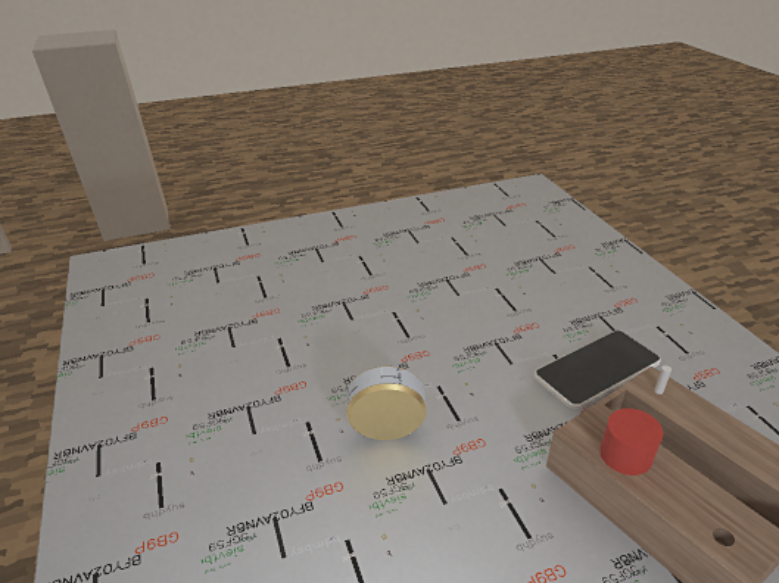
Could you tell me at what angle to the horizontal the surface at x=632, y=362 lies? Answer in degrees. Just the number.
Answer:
0
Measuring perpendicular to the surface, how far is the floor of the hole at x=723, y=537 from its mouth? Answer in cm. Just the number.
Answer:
1.7
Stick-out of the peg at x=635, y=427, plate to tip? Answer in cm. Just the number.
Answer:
3.8
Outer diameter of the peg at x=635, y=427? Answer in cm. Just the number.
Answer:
4.9
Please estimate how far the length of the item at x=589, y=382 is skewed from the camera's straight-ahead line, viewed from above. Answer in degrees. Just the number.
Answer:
60
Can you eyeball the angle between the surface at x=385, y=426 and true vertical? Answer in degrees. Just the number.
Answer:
0
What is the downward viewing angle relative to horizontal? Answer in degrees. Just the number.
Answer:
35
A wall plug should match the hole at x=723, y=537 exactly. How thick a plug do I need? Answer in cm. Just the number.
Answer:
1.7
